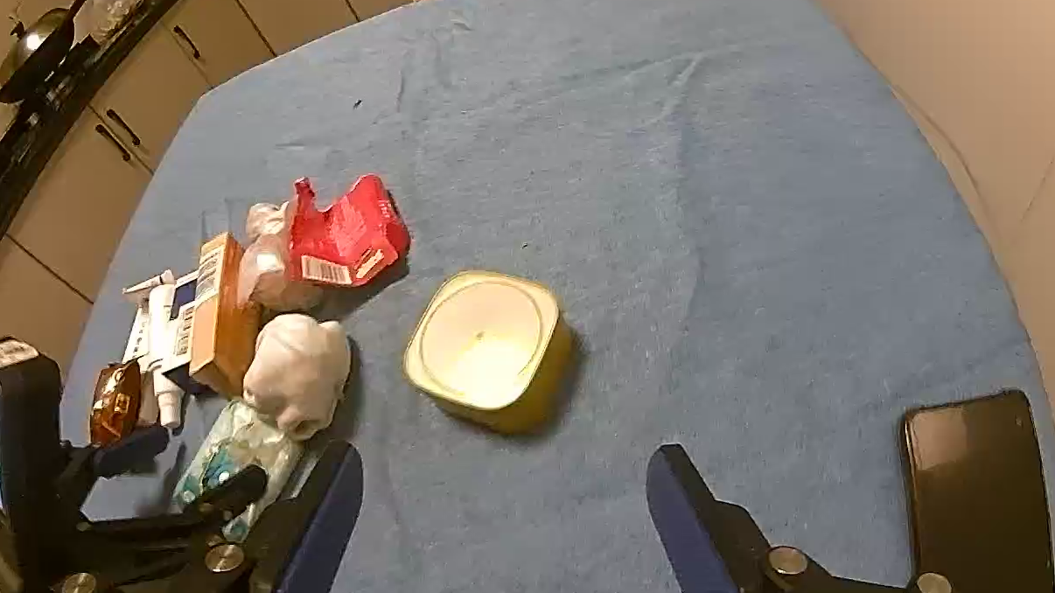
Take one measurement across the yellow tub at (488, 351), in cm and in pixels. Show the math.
Physical size ≈ 7.0 cm
Opposite edges: (463, 418), (519, 276)
Size in the image = √((519 − 463)² + (418 − 276)²) = 153 px
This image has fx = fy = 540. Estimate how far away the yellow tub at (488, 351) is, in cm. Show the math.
Distance = focal length × physical size ÷ size in the image = 540 × 7.0 ÷ 153 = 24.7 cm
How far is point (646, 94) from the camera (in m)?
0.336
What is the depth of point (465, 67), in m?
0.418
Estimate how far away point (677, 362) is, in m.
0.236
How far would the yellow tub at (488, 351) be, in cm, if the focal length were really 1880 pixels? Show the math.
Distance = focal length × physical size ÷ size in the image = 1880 × 7.0 ÷ 153 = 86.0 cm
